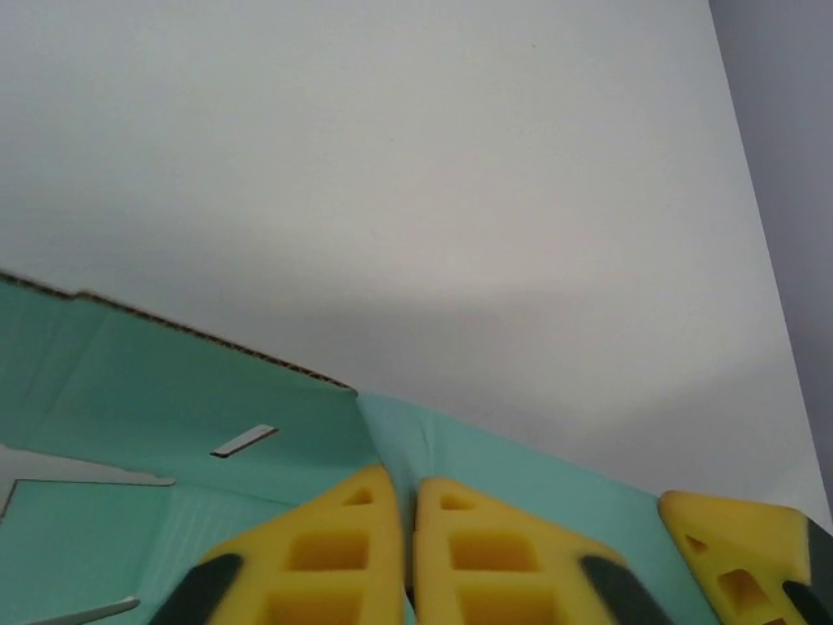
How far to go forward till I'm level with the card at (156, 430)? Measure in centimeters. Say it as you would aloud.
Six centimetres.
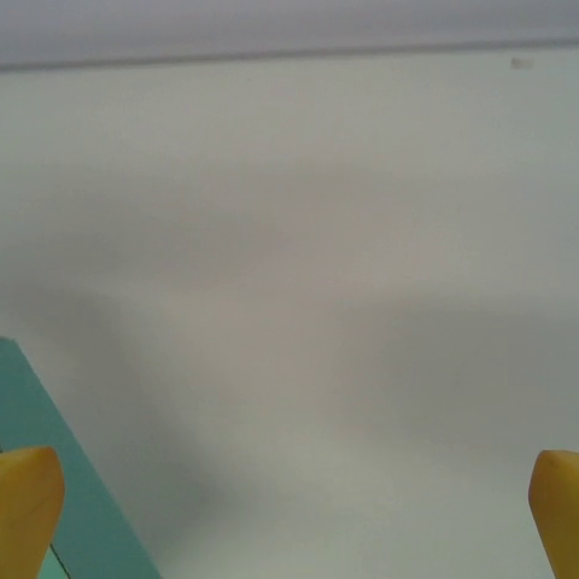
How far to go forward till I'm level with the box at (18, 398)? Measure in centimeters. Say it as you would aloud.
Eleven centimetres.
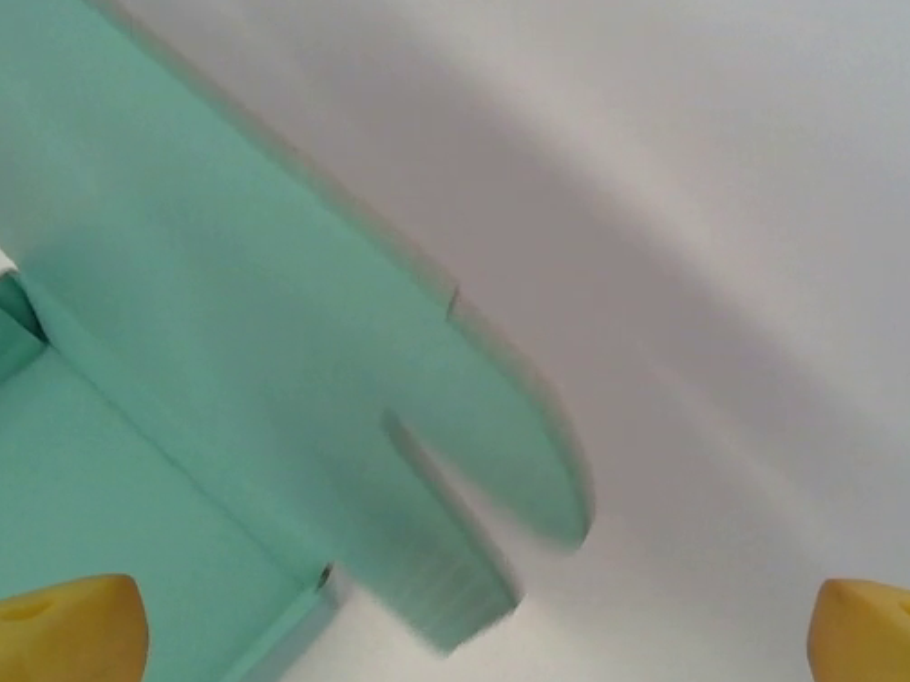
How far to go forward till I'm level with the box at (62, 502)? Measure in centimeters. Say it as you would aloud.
Twelve centimetres.
